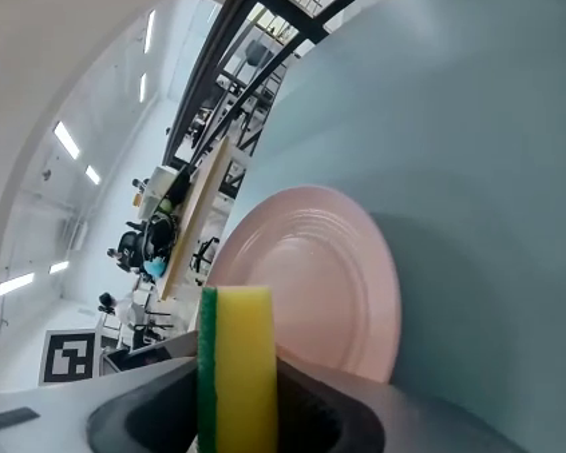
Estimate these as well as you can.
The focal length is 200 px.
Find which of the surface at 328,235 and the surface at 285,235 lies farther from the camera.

the surface at 285,235

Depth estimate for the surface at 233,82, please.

around 2.110 metres

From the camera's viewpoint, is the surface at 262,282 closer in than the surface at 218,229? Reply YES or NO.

YES

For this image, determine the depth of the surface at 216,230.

around 2.735 metres

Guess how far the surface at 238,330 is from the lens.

around 0.081 metres

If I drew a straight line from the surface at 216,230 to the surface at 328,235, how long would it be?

around 2.741 metres

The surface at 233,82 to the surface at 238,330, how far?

around 2.719 metres

